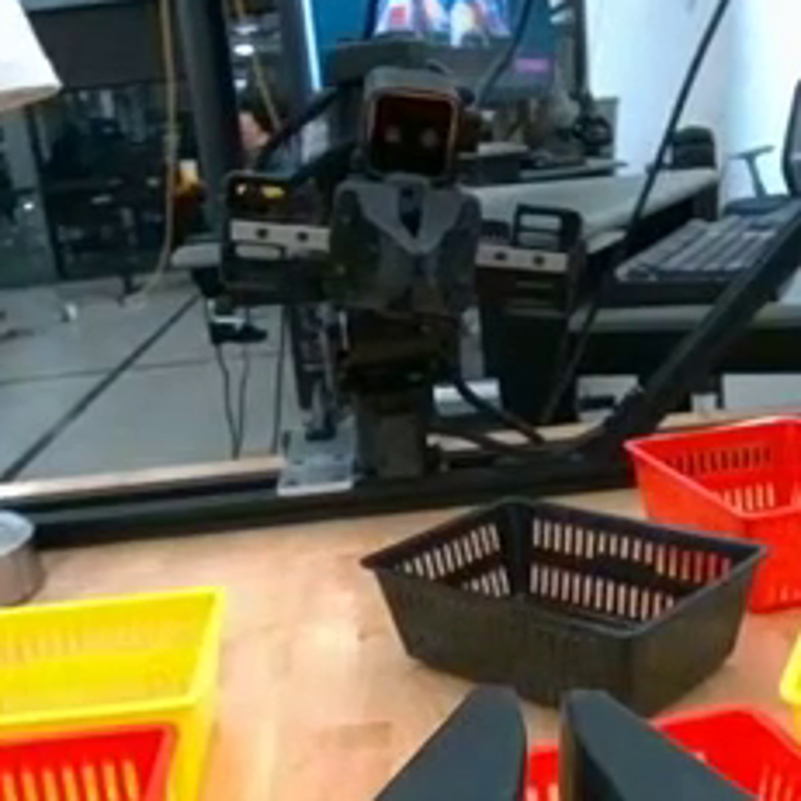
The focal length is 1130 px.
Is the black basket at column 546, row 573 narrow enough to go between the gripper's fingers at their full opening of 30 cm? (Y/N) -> Y
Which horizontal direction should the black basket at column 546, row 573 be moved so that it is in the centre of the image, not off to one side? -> left
